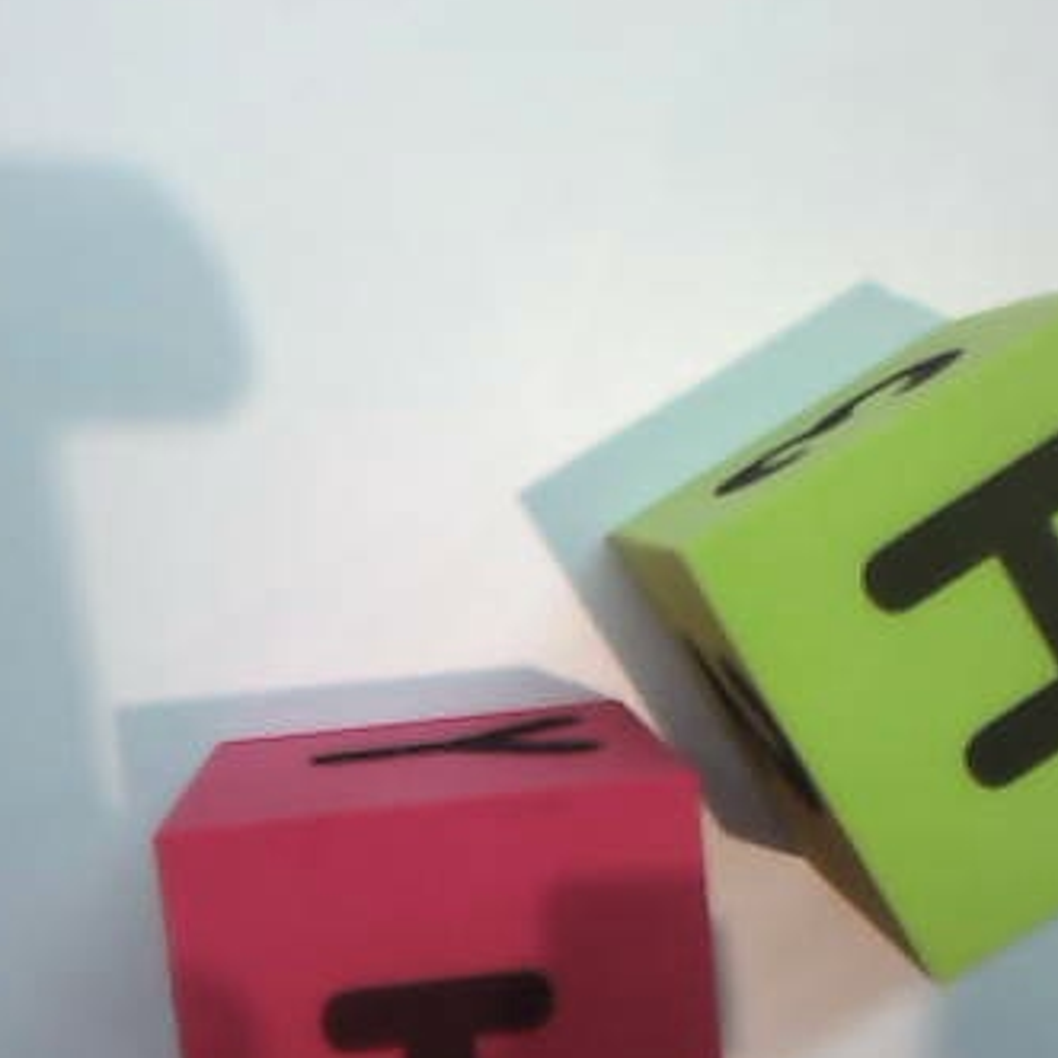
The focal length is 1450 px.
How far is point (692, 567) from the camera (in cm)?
13.3
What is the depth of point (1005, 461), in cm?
13.5
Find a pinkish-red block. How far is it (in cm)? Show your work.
Pixel: (439, 950)
Edge pixels: (184, 1055), (714, 994)
Apparent size = √((714 − 184)² + (1055 − 994)²) = 533 px
True size ≈ 4.9 cm
Distance = focal length × true size / apparent size = 1450 × 4.9 / 533 = 13.3 cm
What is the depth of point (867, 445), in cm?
13.3
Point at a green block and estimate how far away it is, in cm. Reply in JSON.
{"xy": [1002, 615], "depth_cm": 13.7}
